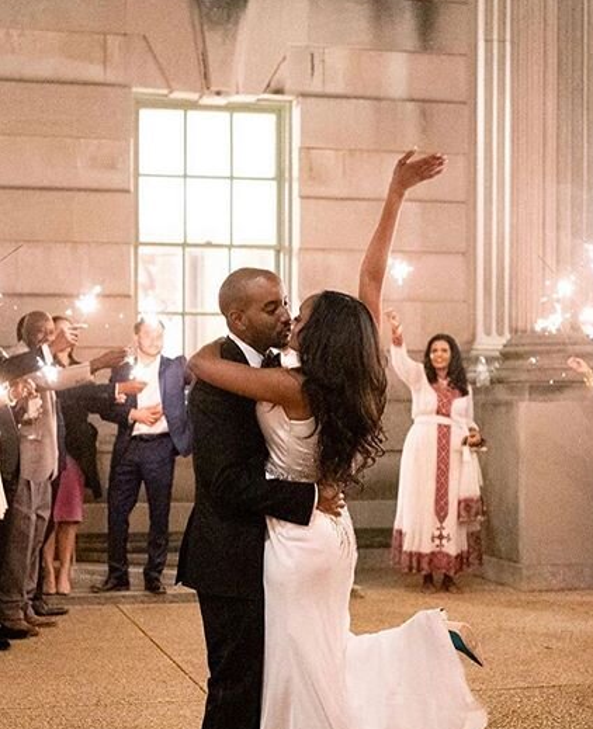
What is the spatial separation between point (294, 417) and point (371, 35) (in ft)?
29.3

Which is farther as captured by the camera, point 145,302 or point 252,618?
point 145,302

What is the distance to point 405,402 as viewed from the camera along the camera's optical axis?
43.1 feet

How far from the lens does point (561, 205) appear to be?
41.3 ft

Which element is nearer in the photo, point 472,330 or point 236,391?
point 236,391

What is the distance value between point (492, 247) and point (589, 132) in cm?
125

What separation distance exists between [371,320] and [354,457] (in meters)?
0.46

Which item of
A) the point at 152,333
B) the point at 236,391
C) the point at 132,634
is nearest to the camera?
the point at 236,391

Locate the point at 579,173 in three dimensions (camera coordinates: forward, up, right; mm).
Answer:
(12612, 1587, 2352)

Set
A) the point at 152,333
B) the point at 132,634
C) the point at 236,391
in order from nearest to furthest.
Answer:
the point at 236,391
the point at 132,634
the point at 152,333

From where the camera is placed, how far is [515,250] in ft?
41.5

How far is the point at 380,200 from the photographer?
43.3ft

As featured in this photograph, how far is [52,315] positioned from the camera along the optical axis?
12312 mm

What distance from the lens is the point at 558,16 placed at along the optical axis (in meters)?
12.7

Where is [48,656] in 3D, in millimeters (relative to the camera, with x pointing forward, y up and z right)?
(8767, -1688, -1432)

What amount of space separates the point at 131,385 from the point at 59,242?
222 centimetres

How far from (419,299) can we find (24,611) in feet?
16.7

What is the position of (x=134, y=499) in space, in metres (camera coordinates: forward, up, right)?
(11.30, -1.00, -1.21)

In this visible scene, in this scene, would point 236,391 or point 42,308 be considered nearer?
point 236,391

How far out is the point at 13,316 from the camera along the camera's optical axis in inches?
485

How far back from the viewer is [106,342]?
12.6 meters

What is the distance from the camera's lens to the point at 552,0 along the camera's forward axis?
12677 mm

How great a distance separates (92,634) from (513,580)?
12.0 ft
